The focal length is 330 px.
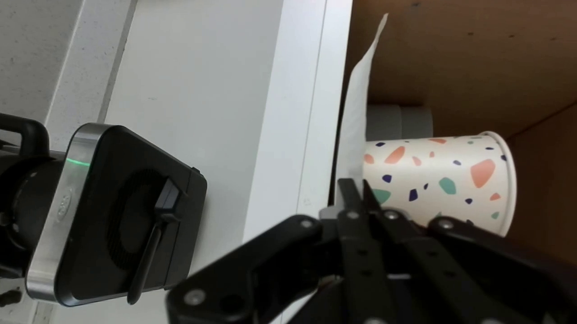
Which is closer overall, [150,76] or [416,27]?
[416,27]

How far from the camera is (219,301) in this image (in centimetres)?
8.4

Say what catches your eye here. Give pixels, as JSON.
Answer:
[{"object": "paper towel", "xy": [356, 95]}, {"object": "speckled cream cup", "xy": [439, 175]}]

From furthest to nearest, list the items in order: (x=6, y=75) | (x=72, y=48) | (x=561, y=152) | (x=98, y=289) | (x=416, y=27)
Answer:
(x=72, y=48) > (x=6, y=75) > (x=561, y=152) > (x=98, y=289) > (x=416, y=27)

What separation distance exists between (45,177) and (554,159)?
557 mm

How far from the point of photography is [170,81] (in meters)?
0.64

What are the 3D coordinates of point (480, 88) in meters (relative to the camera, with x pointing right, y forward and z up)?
(0.201, 0.350, 0.079)

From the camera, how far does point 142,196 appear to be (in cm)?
37.1

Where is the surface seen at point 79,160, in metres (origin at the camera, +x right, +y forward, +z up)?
(-0.193, 0.302, 0.002)

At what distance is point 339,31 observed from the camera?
0.23m

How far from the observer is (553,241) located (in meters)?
0.37

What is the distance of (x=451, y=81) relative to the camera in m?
0.34

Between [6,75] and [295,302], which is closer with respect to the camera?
[295,302]

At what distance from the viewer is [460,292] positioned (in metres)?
0.08

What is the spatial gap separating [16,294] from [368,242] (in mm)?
679

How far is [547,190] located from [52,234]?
1.704ft

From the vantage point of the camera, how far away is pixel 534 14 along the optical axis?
235 millimetres

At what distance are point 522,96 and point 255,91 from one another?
411 mm
